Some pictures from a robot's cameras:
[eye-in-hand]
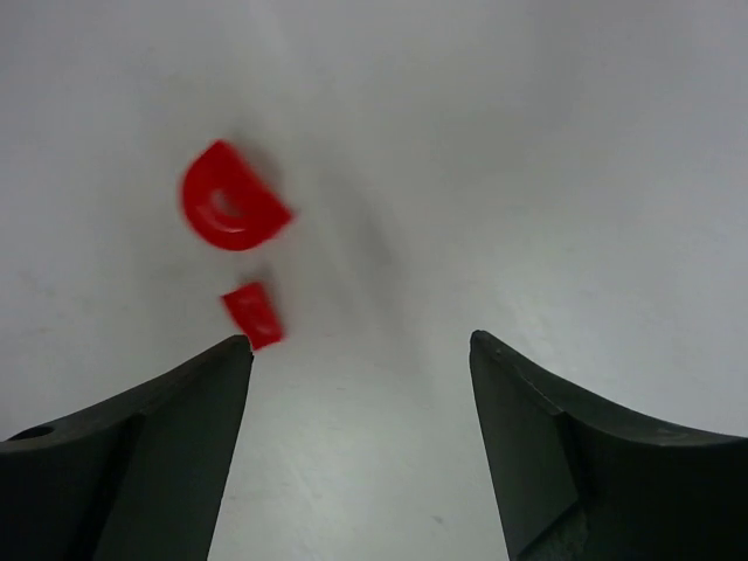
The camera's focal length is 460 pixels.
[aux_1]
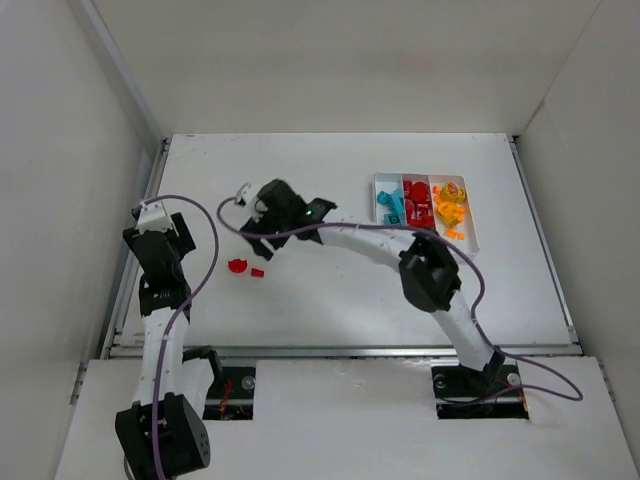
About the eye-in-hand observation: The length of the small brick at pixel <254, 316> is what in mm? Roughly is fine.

About 33 mm

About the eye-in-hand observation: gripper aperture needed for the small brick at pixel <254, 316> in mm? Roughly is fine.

About 20 mm

